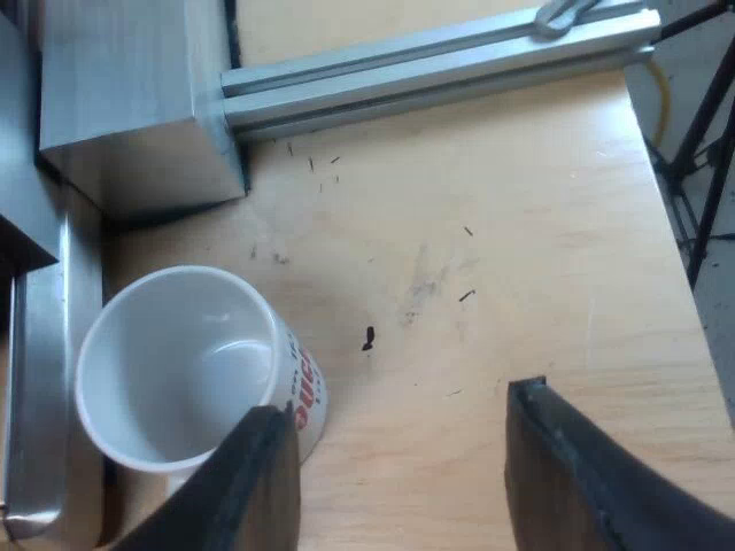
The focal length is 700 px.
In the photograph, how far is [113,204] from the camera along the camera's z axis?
38.4 centimetres

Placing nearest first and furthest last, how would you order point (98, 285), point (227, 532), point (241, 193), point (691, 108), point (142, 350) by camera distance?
1. point (227, 532)
2. point (142, 350)
3. point (98, 285)
4. point (241, 193)
5. point (691, 108)

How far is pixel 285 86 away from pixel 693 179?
0.916 m

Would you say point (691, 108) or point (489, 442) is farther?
point (691, 108)

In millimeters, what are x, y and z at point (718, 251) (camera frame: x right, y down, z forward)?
(542, -58, 1129)

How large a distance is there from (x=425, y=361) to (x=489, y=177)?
0.111 metres

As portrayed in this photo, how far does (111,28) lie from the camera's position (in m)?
0.356

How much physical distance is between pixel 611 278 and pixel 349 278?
136mm

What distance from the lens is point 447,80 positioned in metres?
0.390

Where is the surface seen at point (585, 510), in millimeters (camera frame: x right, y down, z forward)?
(25, 27, 85)

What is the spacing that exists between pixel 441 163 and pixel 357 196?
0.167 feet

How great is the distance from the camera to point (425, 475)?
33.7 centimetres

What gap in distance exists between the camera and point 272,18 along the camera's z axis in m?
0.447

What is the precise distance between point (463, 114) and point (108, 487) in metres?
0.276

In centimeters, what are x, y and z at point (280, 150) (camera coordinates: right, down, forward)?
(-5.7, -8.1, 41.2)

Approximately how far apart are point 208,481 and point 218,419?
0.274 metres

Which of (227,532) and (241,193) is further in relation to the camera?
(241,193)

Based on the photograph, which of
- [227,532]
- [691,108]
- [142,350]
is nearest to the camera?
[227,532]

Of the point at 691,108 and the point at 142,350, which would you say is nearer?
the point at 142,350

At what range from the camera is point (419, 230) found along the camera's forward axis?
38.3cm

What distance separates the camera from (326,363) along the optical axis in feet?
1.191

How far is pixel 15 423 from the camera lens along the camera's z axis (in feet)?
1.022

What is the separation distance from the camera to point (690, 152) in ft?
3.423
